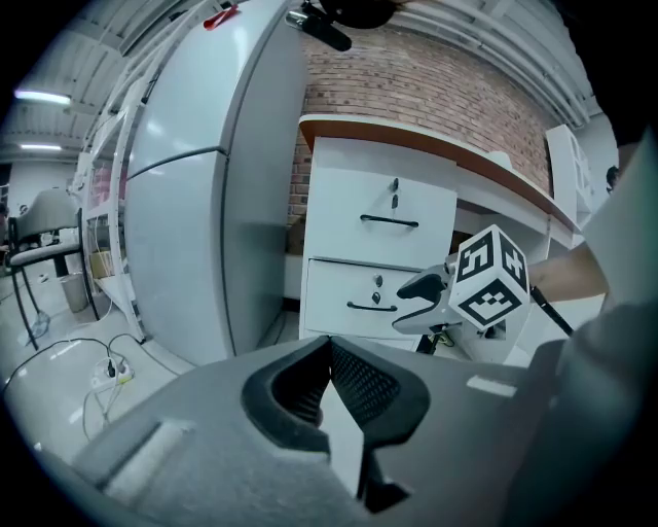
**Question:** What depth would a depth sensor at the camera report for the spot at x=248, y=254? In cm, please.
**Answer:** It's 47.4 centimetres away.

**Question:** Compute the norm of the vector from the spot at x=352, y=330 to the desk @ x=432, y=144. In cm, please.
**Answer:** approx 45.8 centimetres

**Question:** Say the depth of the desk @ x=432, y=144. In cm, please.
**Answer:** The desk @ x=432, y=144 sits about 23.6 centimetres away.

